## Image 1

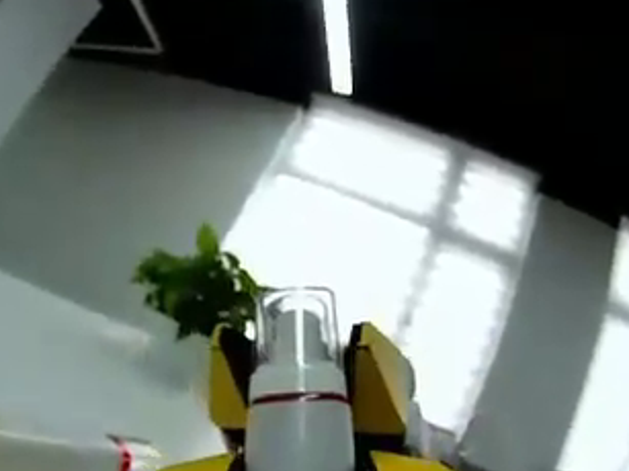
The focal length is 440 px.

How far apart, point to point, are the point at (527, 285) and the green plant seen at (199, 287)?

~6.9 feet

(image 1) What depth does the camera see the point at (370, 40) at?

~7.9 feet

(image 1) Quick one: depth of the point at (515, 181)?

~8.7 feet

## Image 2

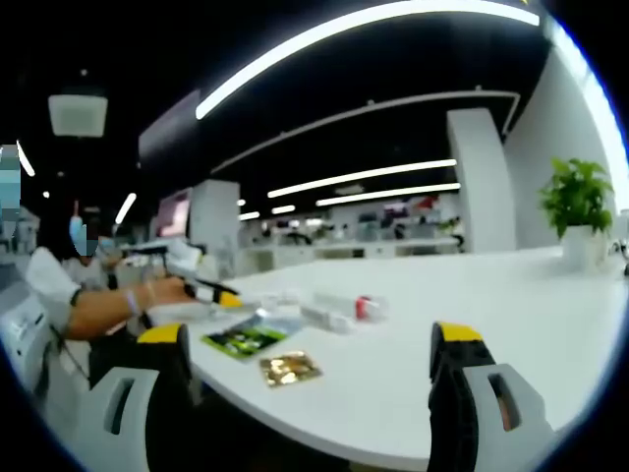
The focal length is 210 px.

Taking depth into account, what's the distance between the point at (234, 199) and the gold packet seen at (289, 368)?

~16.0 feet

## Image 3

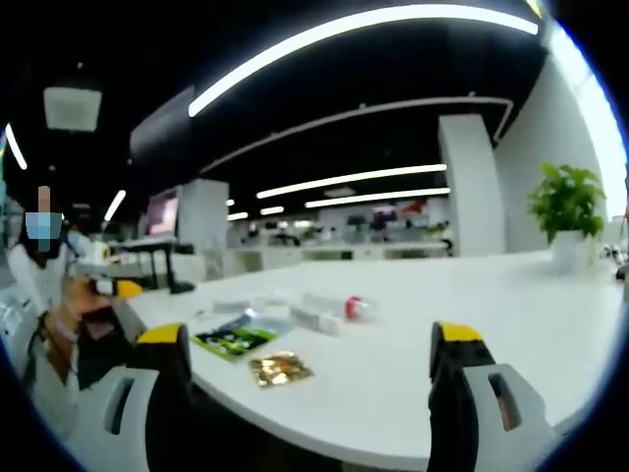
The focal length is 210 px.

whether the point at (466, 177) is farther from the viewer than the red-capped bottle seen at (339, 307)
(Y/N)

Y

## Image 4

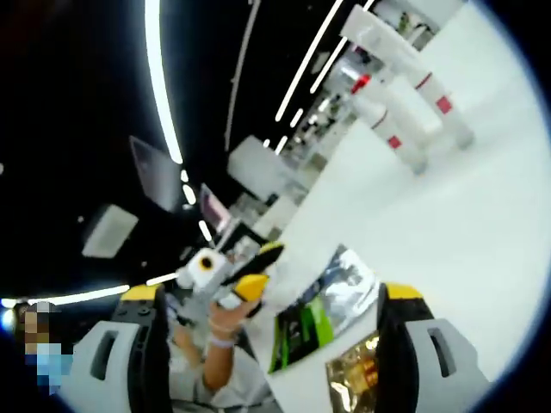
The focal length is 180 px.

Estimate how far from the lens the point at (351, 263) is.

~0.7 feet

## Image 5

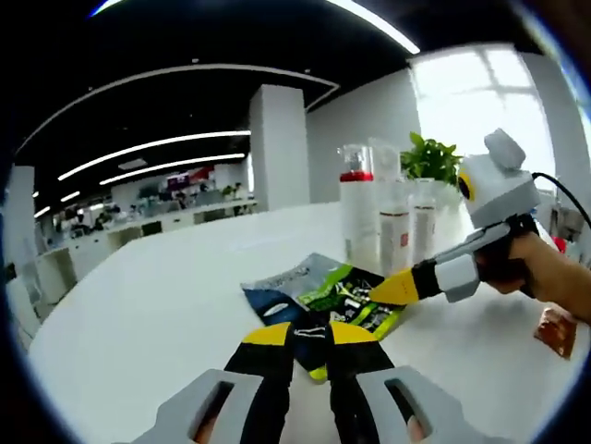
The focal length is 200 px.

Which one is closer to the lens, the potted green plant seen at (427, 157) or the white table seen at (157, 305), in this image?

The white table

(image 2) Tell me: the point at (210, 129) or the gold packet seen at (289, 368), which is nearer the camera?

The gold packet seen at (289, 368)

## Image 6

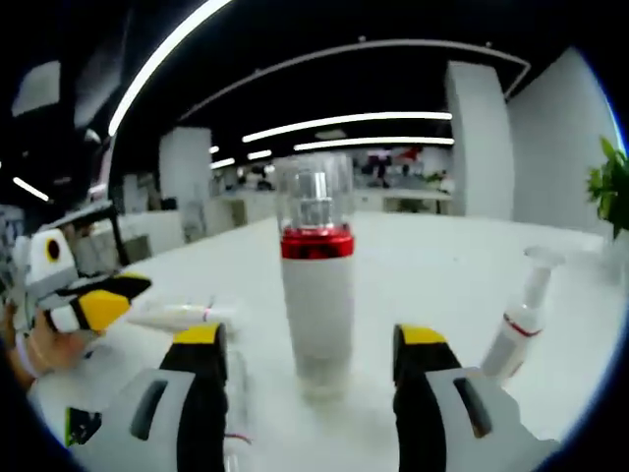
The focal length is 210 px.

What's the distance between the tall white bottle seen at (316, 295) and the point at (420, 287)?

~0.8 feet

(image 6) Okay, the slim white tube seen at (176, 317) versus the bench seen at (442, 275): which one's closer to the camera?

The slim white tube

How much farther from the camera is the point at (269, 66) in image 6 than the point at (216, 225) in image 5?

4.8 feet

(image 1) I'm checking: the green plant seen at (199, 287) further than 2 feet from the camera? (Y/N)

Y

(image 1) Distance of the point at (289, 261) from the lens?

~8.1 feet

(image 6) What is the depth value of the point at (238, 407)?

~0.4 feet

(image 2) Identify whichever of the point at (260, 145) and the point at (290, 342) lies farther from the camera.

The point at (260, 145)

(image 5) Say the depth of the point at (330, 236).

~1.5 feet

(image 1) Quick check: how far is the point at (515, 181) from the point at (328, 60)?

~4.7 feet

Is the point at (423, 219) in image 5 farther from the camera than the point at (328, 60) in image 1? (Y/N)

N

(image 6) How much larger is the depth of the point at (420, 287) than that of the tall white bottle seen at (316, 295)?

~0.6 feet

